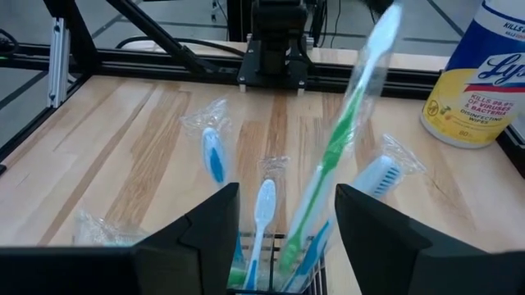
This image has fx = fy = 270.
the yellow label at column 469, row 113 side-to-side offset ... Right by 10.8 inches.
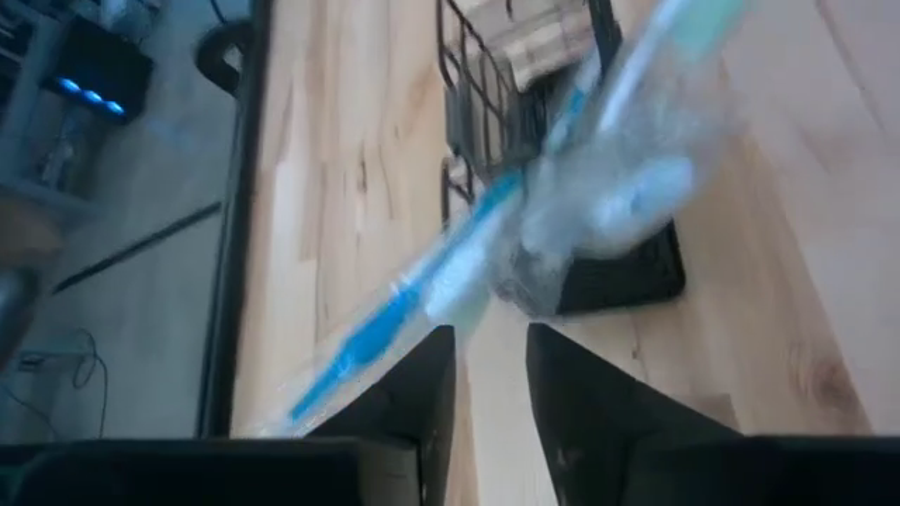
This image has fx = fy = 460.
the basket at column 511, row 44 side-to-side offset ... Right by 1.2 inches.
